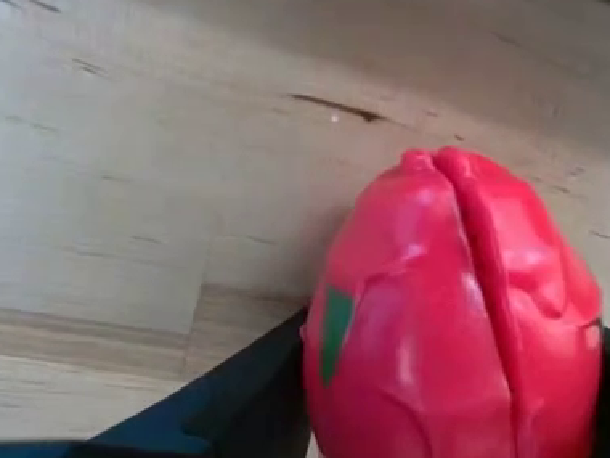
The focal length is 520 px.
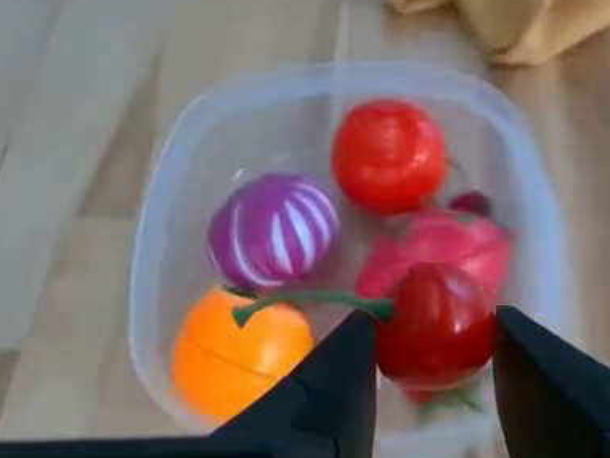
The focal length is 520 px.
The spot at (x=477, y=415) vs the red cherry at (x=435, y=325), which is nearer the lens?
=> red cherry at (x=435, y=325)
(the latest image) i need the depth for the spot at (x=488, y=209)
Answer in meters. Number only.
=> 0.243
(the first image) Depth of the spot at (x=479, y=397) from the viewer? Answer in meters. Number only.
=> 0.067
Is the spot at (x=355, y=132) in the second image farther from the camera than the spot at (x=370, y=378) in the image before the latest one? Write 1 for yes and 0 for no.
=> 1
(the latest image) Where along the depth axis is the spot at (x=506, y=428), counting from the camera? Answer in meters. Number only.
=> 0.086
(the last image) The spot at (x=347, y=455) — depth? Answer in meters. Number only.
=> 0.065
